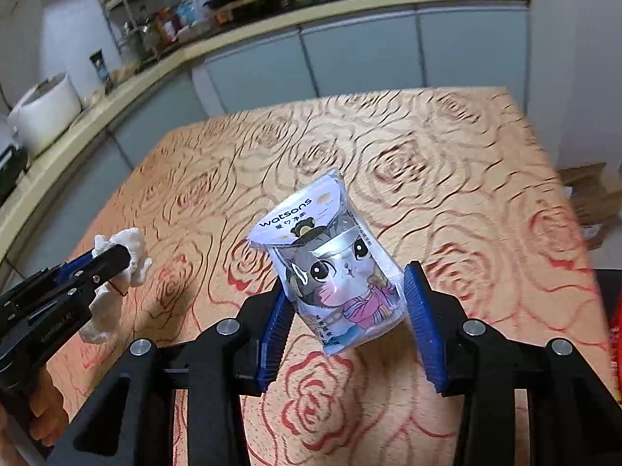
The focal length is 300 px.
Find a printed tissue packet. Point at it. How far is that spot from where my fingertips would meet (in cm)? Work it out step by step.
Where the fingertips would meet: at (354, 280), depth ≈ 12.9 cm
Printed tissue packet: at (335, 267), depth ≈ 10.6 cm
Ahead = object depth - fingertip depth = 10.6 - 12.9 = -2.3 cm
Right of the fingertips ≈ -0.7 cm
Down from the fingertips ≈ -1.1 cm
Total distance = sqrt(ahead^2 + right^2 + down^2) = sqrt((-2.3)^2 + (-0.7)^2 + (-1.1)^2) = 2.6 cm
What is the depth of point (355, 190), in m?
0.29
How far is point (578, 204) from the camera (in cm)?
74.0
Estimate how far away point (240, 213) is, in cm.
30.8
